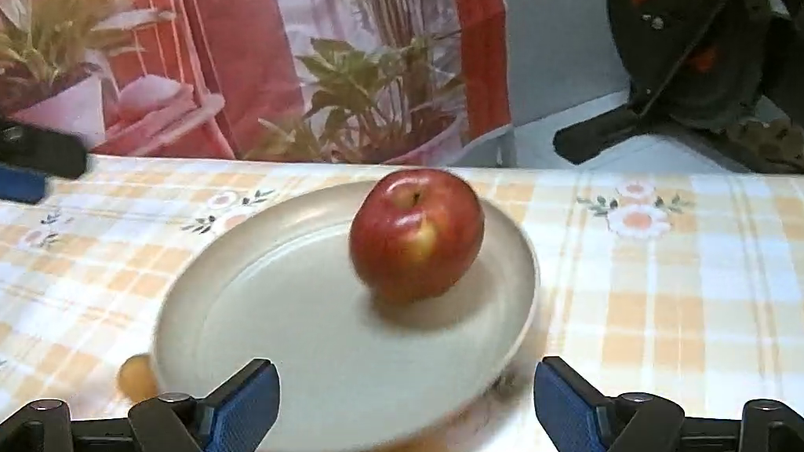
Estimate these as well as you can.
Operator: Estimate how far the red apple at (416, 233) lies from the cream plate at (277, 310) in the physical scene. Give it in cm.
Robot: 9.8 centimeters.
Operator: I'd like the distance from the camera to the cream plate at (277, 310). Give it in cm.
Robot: 31.1 centimeters.
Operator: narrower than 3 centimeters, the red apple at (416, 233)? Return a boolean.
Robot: False
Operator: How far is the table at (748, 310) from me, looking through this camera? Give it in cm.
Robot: 25.2 centimeters.
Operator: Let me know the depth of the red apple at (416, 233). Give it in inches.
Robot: 10.3 inches.
